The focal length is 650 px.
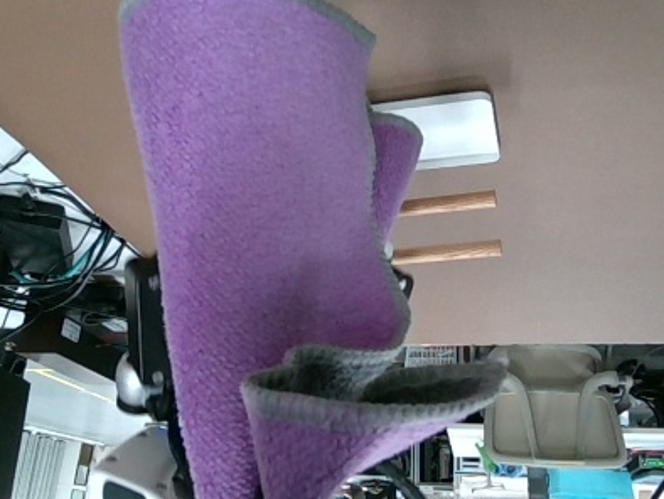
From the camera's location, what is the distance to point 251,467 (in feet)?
0.481

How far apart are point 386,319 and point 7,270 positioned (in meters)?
0.863

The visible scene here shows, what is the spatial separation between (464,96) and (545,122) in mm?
86

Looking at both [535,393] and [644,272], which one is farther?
[535,393]

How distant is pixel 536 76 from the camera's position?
538 mm

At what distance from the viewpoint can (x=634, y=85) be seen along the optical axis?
537 millimetres

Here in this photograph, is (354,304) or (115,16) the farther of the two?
(115,16)

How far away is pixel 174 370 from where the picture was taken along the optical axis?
162mm

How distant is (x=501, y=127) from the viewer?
0.598 metres

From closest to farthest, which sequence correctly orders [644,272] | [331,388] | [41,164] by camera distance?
[331,388]
[41,164]
[644,272]

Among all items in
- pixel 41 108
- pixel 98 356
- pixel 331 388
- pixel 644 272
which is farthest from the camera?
pixel 98 356

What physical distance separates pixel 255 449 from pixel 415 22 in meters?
0.426

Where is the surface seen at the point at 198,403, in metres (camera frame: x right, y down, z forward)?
(-0.032, 0.037, 0.155)

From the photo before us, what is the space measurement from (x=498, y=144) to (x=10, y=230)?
607 millimetres

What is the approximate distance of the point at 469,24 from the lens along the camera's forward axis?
0.495 m

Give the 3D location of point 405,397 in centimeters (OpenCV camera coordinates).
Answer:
(1.7, 3.4, 14.9)

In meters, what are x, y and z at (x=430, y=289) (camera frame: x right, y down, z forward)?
(0.140, 0.057, 0.924)

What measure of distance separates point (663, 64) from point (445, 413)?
476 mm

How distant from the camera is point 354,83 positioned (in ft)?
0.596

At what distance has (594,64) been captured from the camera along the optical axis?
0.519 m

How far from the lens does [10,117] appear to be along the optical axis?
2.093 ft

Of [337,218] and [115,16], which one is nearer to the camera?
[337,218]

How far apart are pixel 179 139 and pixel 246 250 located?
0.034 metres
